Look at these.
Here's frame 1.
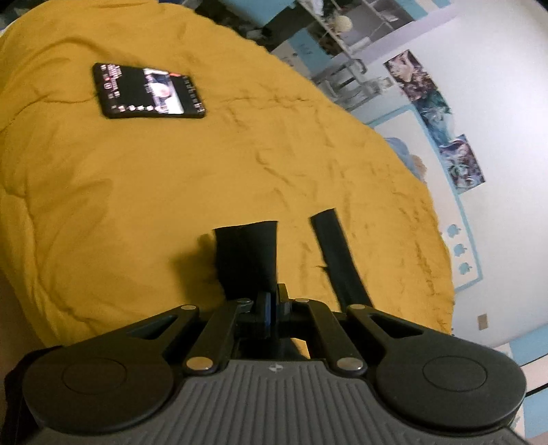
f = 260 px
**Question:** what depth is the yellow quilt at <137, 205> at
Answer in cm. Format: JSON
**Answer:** {"estimate_cm": 19.0}

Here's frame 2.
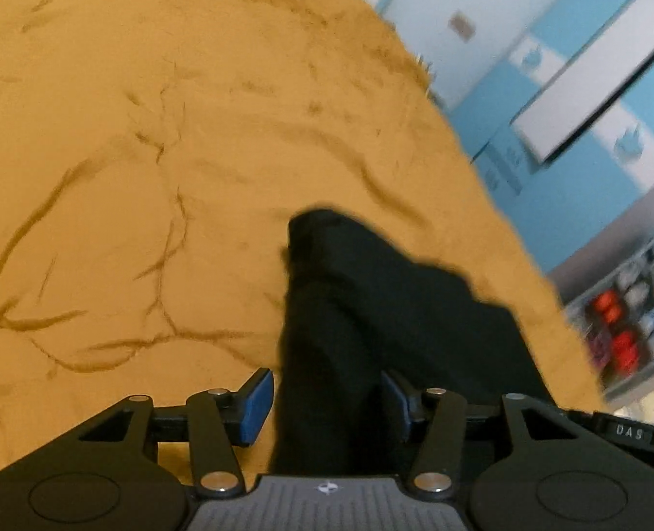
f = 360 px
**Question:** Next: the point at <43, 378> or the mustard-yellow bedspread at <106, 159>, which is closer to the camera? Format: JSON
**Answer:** {"estimate": "point at <43, 378>"}

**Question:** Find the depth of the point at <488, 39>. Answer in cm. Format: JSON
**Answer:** {"estimate_cm": 164.6}

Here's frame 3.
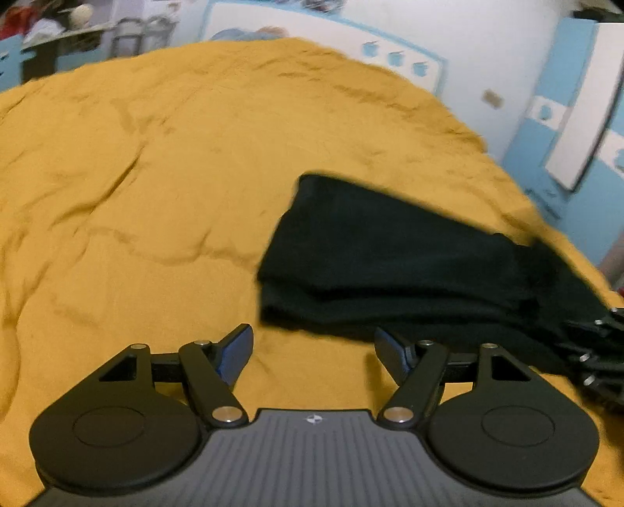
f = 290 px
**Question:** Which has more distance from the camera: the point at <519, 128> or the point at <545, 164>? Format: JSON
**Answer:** {"estimate": "point at <519, 128>"}

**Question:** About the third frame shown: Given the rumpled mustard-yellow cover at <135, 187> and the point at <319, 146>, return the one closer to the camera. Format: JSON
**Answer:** {"estimate": "rumpled mustard-yellow cover at <135, 187>"}

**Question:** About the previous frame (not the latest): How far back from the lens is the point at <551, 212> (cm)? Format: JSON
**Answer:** {"estimate_cm": 136.5}

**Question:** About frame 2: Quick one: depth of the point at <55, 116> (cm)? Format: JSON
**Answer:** {"estimate_cm": 19.7}

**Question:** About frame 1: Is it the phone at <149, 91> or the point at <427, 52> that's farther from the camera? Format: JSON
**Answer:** {"estimate": "point at <427, 52>"}

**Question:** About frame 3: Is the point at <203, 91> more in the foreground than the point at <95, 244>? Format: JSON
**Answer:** {"estimate": false}

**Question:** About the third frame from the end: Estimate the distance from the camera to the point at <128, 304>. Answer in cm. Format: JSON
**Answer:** {"estimate_cm": 15.6}

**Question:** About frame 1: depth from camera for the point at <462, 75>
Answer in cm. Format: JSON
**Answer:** {"estimate_cm": 136.4}

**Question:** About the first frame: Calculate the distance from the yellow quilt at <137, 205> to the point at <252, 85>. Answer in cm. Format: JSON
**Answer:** {"estimate_cm": 35.1}

